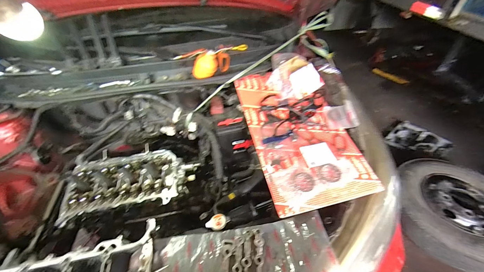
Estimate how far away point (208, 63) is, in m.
0.716
